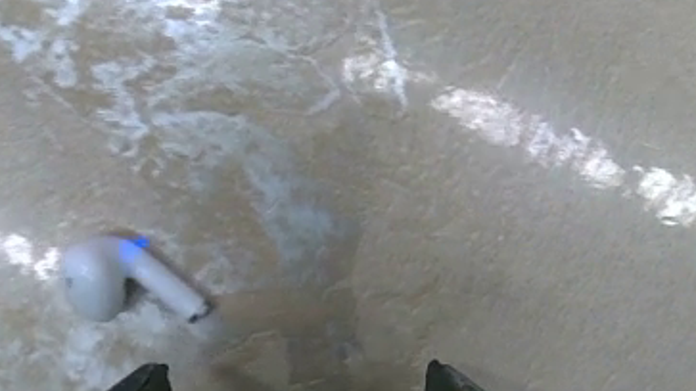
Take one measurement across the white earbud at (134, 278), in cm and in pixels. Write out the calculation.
Physical size ≈ 2.6 cm
Edges: (64, 278), (181, 278)
Size in pixels = 181 - 64 = 117 px
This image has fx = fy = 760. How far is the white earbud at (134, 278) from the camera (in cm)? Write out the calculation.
Distance = focal length · physical size / size in pixels = 760 · 2.6 / 117 = 16.9 cm
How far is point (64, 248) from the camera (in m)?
0.166
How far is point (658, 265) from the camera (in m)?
0.157
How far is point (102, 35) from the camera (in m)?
0.157
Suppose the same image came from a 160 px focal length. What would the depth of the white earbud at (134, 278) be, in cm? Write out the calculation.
Distance = focal length · physical size / size in pixels = 160 · 2.6 / 117 = 3.6 cm
